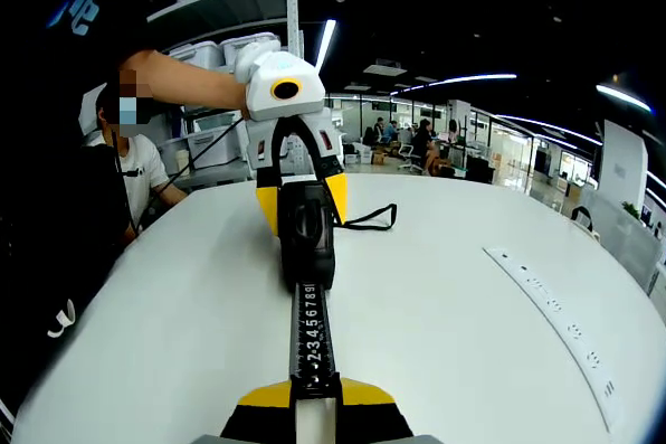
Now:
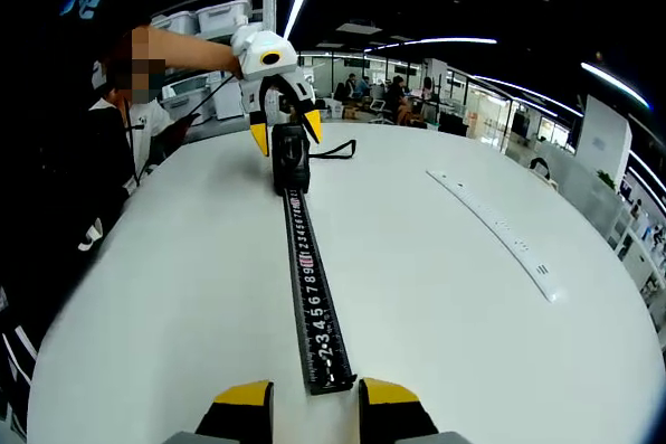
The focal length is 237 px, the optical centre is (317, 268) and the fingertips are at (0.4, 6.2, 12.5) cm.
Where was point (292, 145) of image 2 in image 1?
[305, 218]
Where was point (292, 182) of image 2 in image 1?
[309, 271]
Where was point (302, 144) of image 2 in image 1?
[322, 215]
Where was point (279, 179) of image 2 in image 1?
[289, 270]
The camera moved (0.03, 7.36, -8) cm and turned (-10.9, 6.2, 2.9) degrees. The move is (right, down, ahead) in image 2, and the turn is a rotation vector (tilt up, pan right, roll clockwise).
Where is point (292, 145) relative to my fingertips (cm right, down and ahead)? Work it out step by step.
Same point in image 1: (305, 218)
Lens distortion: too large to triangulate
Estimated depth ≈ 25.1 cm
Right of the camera ≈ -3.0 cm
Down from the camera ≈ -14.5 cm
Offset = (right, down, depth) - fingertips = (-3.0, -14.5, 25.1) - (0.4, 6.2, 12.5) = (-3.4, -20.7, 12.6) cm
Is that point where the fingertips would close? no
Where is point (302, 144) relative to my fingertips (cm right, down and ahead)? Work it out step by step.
Same point in image 1: (322, 215)
Lens distortion: too large to triangulate
Estimated depth ≈ 25.3 cm
Right of the camera ≈ -1.8 cm
Down from the camera ≈ -14.7 cm
Offset = (right, down, depth) - fingertips = (-1.8, -14.7, 25.3) - (0.4, 6.2, 12.5) = (-2.2, -20.9, 12.8) cm
Is that point where the fingertips would close? no
